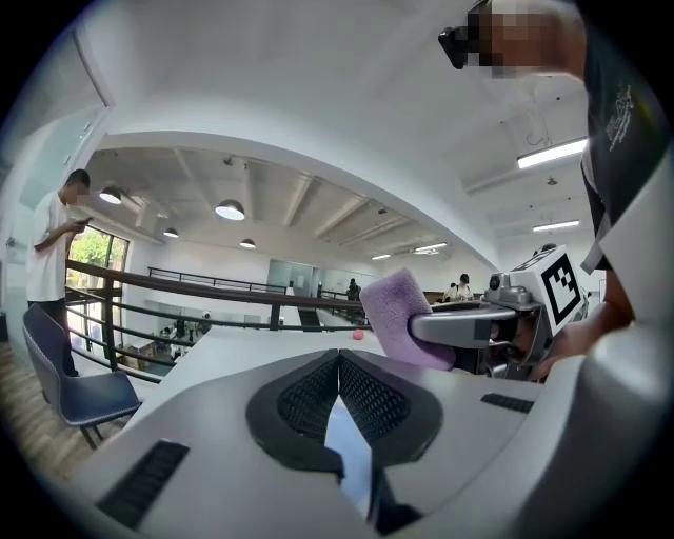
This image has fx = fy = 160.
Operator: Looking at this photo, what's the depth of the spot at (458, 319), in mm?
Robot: ~110 mm.
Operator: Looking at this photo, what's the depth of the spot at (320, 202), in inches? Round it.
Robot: ~188 in.
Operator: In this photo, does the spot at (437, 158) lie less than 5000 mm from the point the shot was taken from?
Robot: Yes.
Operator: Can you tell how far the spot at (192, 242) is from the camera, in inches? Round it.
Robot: ~194 in.
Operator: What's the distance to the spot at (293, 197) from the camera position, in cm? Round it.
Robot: ~455 cm.
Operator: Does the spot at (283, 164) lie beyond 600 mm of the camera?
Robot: Yes.
